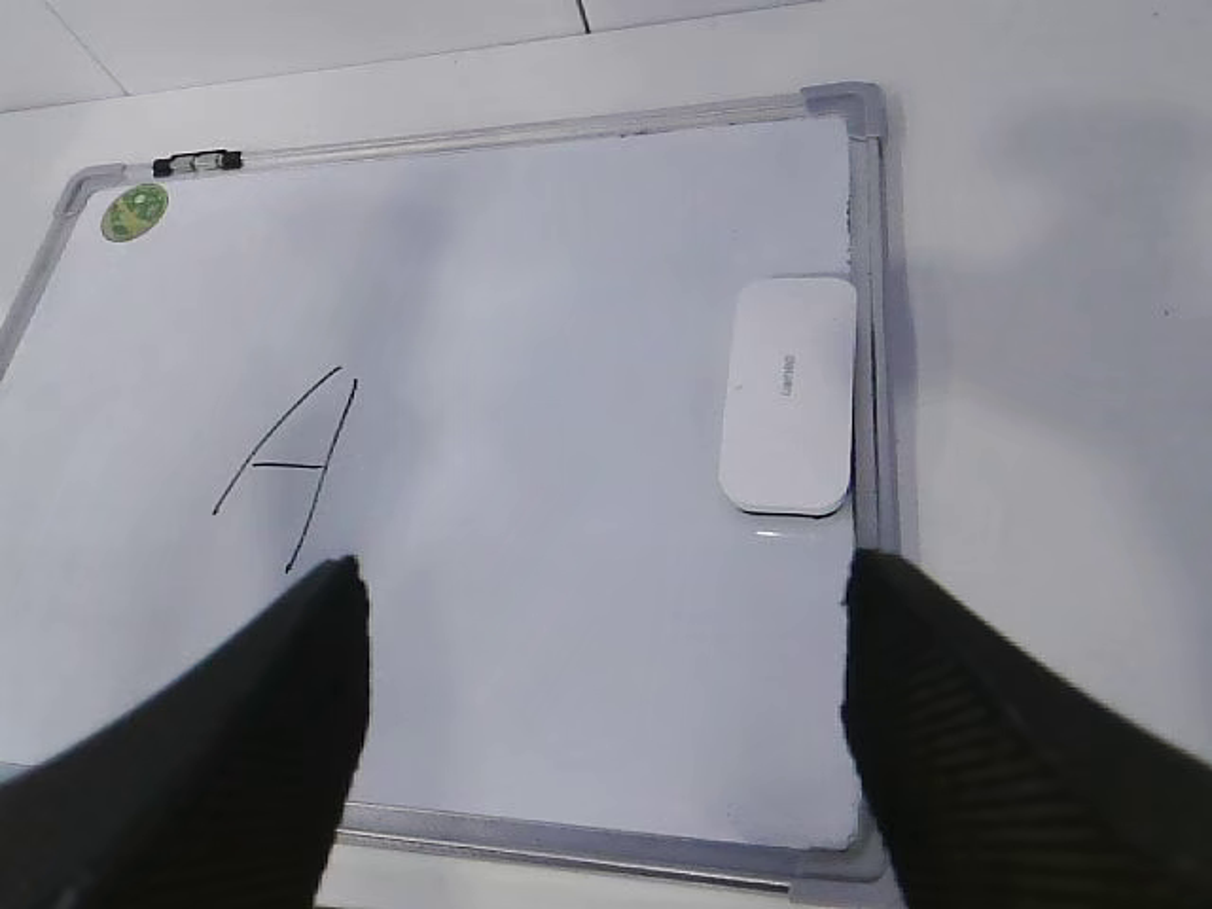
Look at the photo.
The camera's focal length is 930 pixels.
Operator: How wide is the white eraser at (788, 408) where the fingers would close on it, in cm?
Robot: 5.9 centimeters
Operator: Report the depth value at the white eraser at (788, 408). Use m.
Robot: 0.449 meters
